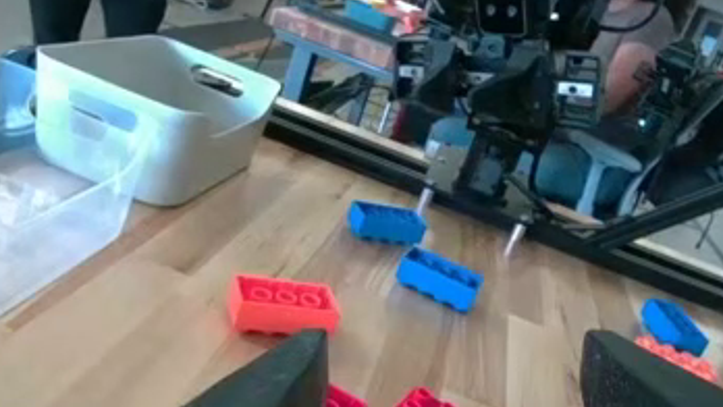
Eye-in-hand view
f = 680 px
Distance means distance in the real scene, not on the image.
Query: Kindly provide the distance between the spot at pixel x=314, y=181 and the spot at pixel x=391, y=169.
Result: 0.108 m
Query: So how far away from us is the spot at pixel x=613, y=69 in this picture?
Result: 0.561 m
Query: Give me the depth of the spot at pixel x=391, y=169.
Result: 0.755 m
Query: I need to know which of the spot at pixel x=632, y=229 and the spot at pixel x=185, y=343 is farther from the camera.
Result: the spot at pixel x=632, y=229
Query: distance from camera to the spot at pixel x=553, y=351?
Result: 0.507 m
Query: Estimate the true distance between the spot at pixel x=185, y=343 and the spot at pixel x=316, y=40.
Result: 1.590 m
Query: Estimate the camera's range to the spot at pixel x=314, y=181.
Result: 0.685 m
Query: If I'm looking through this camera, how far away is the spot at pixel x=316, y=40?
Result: 1.882 m
